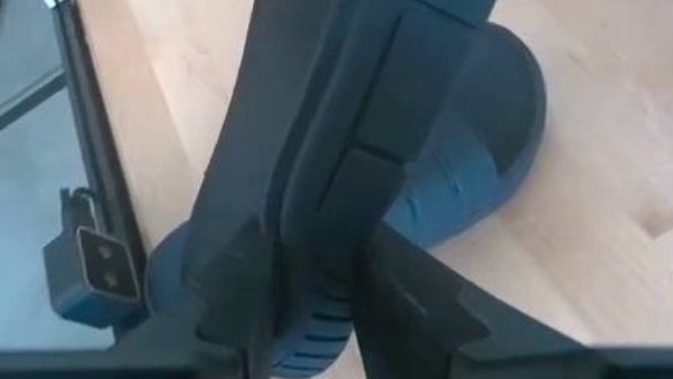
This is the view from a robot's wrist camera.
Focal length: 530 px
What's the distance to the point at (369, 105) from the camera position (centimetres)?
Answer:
8.6
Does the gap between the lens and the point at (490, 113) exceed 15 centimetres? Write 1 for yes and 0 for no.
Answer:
1
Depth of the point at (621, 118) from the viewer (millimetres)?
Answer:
281
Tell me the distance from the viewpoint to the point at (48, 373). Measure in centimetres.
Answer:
3.3
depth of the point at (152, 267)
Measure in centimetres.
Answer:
28.8
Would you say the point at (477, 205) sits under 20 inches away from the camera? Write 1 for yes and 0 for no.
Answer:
1
